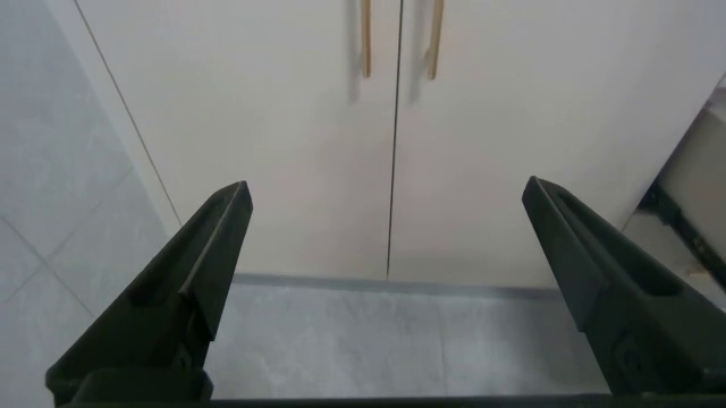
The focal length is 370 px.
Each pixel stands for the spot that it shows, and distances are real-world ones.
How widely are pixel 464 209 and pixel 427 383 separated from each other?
1.204 feet

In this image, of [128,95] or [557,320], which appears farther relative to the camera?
[557,320]

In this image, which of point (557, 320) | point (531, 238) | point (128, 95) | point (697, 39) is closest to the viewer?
point (697, 39)

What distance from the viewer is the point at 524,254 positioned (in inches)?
27.19

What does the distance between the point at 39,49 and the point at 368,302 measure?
71.1 centimetres

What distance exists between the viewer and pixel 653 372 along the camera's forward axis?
0.227 ft

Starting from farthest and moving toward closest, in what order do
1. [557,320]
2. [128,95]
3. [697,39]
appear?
[557,320]
[128,95]
[697,39]

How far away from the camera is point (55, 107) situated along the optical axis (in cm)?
47.4

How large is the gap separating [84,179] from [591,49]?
70.9 centimetres

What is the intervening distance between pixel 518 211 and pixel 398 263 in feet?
0.819

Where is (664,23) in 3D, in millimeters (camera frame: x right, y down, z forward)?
(354, -217, 414)

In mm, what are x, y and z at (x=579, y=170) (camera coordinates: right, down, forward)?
(339, -61, 558)

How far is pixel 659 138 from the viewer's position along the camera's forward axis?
51.0 centimetres

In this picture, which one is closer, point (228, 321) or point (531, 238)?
point (531, 238)

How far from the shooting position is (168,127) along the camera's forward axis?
1.855 feet

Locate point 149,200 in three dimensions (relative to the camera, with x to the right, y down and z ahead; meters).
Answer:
(-0.387, -0.018, 0.666)

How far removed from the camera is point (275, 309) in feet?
2.740

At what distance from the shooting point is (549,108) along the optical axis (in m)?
0.496

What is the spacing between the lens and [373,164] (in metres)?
0.583

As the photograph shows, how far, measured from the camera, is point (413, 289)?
0.845 meters

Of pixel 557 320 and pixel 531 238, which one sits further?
pixel 557 320

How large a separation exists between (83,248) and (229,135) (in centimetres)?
27.0

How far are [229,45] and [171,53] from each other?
3.34 inches
